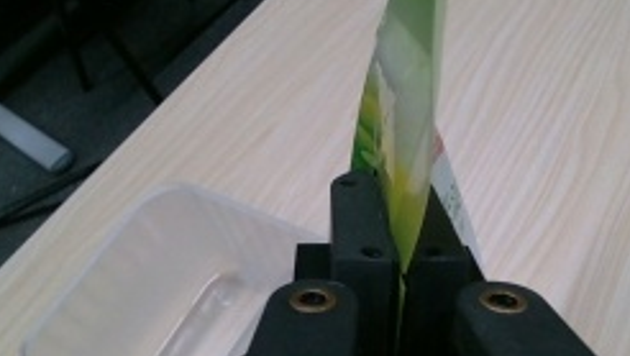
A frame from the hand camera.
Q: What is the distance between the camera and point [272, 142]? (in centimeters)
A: About 45.9 centimeters.
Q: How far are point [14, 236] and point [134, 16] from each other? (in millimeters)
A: Close to 808 millimeters.
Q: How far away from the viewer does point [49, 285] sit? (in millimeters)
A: About 423 millimeters.
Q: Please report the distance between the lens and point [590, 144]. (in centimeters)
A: Somewhere near 38.8 centimeters.
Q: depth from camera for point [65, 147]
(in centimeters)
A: The camera is 153.2 centimeters from point [65, 147].
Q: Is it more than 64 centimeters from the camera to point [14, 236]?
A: yes
